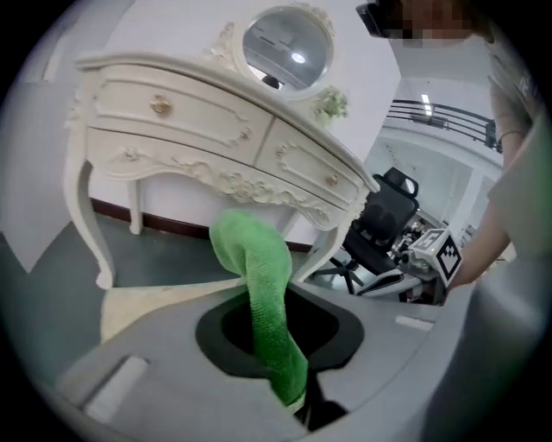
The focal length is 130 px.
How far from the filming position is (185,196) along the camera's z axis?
26.03 inches

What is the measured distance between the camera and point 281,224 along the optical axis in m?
0.950

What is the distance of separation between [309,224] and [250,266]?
3.482 ft

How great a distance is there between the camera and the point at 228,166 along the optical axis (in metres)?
0.263

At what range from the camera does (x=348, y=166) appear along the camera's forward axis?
1.131 ft

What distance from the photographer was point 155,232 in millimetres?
654

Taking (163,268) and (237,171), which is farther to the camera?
(163,268)

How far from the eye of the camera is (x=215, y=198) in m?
0.733

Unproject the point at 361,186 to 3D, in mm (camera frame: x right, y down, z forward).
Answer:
(320, -121, 421)

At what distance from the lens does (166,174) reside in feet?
1.839

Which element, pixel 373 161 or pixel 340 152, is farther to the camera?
pixel 373 161

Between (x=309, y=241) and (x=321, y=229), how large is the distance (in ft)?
2.654

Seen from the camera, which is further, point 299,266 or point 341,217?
point 299,266

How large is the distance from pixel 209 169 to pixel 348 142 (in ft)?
3.134

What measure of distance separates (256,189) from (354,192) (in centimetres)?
33.5

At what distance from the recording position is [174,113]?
0.524ft

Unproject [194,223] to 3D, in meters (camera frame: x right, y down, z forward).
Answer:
(-0.520, 0.028, 0.763)
